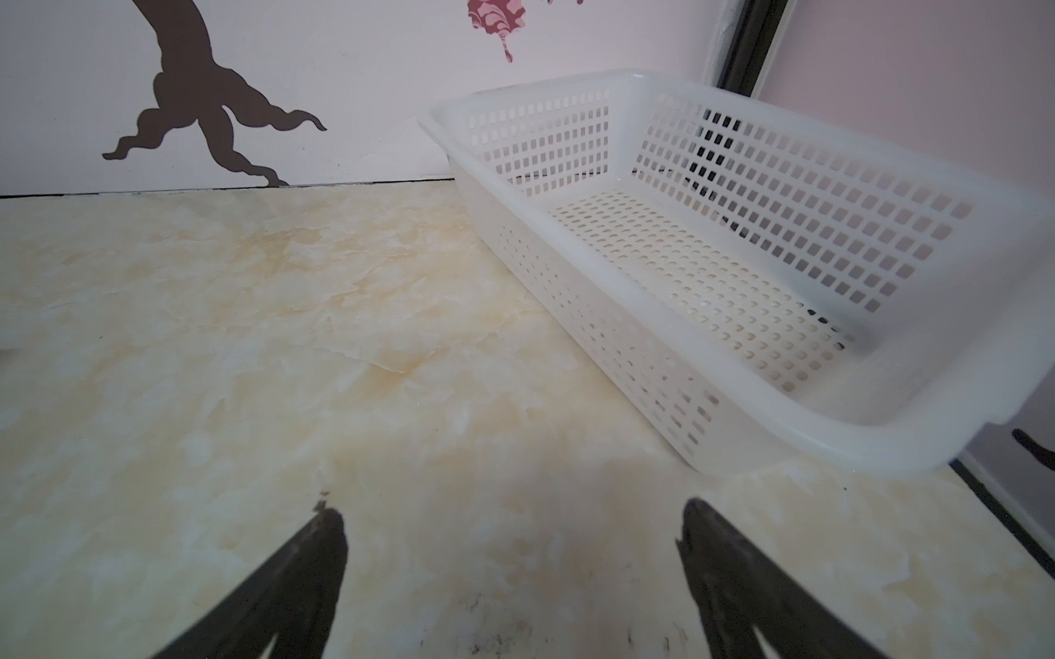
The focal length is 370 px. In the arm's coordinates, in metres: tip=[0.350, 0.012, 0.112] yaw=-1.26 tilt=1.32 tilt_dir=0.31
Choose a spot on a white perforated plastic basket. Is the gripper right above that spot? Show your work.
White perforated plastic basket: at (599, 319)
Going straight down, the gripper lands at: (512, 623)
Offset right in the picture ≈ 0.050 m
Offset up in the picture ≈ 0.114 m
Picture right, in the arm's axes = (cos(yaw), sin(yaw)) = (cos(-1.26), sin(-1.26)) = (0.306, -0.952)
Picture up, in the arm's axes = (-sin(yaw), cos(yaw)) = (0.952, 0.306)
Move = offset right × picture right + offset up × picture up = 0.050 × (0.306, -0.952) + 0.114 × (0.952, 0.306) = (0.124, -0.013) m
Goal = tip + move = (0.350, 0.012) + (0.124, -0.013) = (0.474, -0.001) m
Length of the move = √(0.124² + (-0.013)²) = 0.125 m
Lined up (within 0.02 m)? 0.125 ≥ 0.02, so no
